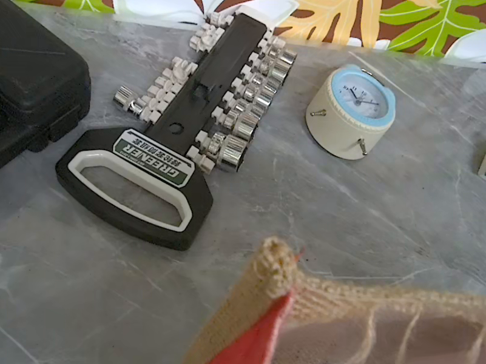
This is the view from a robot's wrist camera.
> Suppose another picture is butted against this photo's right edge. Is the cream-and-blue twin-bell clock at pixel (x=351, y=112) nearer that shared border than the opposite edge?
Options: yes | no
yes
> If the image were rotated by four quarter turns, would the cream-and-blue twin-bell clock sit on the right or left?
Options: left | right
right
